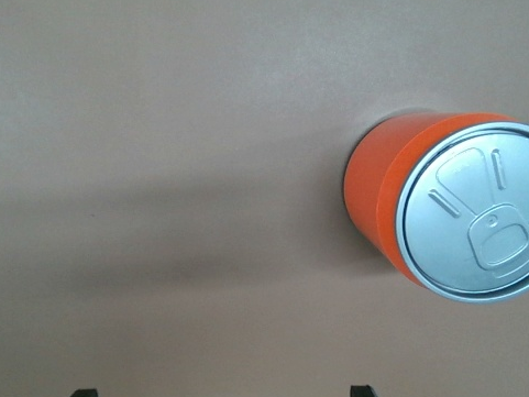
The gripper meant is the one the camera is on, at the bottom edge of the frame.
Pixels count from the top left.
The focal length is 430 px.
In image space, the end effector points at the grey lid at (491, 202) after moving up.
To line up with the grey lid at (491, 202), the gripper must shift right.
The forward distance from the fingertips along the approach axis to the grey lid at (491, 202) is 214 millimetres.
